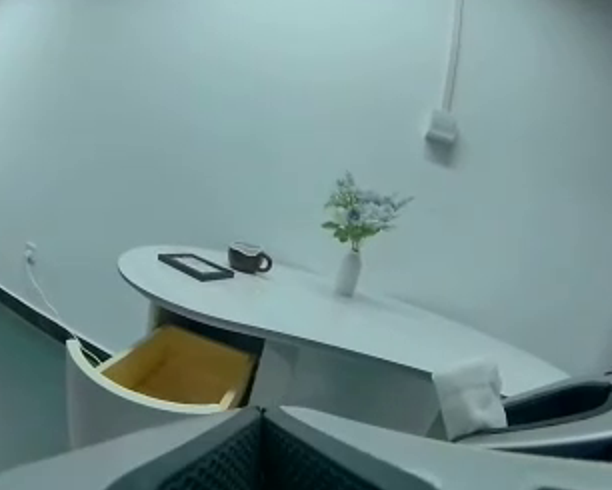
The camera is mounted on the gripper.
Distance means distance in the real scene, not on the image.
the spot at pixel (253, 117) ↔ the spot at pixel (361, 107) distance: 375 mm.
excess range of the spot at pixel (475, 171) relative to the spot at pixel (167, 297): 497 mm.
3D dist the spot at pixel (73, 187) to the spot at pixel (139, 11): 887 mm.
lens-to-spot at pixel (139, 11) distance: 1064 mm.
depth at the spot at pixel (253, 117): 1028 mm.
